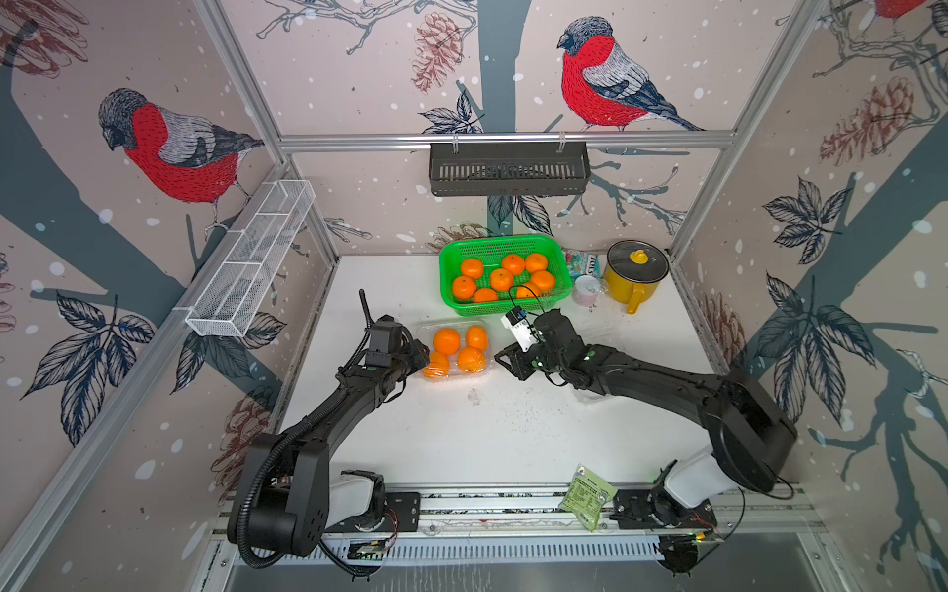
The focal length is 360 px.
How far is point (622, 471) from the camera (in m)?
0.807
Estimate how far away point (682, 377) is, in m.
0.520
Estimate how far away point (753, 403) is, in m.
0.462
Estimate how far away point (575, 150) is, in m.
0.939
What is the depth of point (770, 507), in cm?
76.5
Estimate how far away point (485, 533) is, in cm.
72.7
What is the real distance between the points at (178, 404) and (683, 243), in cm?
139.1
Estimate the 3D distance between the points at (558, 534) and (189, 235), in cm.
94.1
